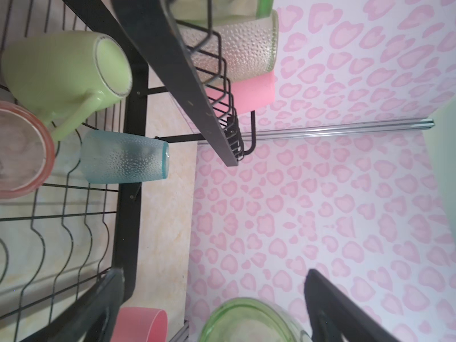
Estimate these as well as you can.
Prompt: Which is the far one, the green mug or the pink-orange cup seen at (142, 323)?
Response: the pink-orange cup

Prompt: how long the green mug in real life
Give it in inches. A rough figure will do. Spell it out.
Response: five inches

